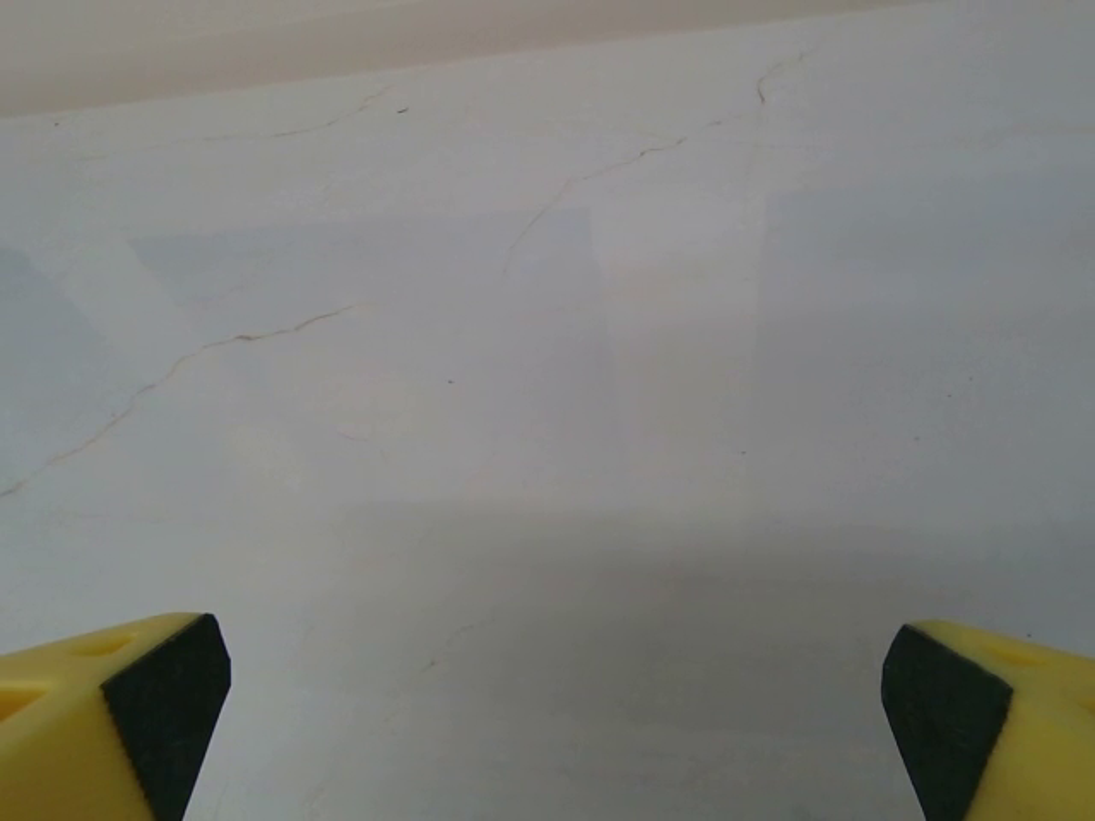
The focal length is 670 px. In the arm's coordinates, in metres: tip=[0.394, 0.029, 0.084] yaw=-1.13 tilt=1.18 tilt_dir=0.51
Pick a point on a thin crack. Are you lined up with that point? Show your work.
Thin crack: pixel (242, 337)
Going straight down, the gripper lands at: (607, 770)
Offset right in the image ≈ -0.139 m
Offset up in the image ≈ 0.161 m
Image right, in the arm's axes = (cos(yaw), sin(yaw)) = (cos(-1.13), sin(-1.13)) = (0.427, -0.904)
Image up, in the arm's axes = (-sin(yaw), cos(yaw)) = (0.904, 0.427)
Move = offset right × image right + offset up × image up = -0.139 × (0.427, -0.904) + 0.161 × (0.904, 0.427) = (0.086, 0.194) m
Target = tip + move = (0.394, 0.029) + (0.086, 0.194) = (0.480, 0.223) m
Length of the move = √(0.086² + 0.194²) = 0.212 m
Lined up (within 0.02 m)? 0.212 ≥ 0.02, so no
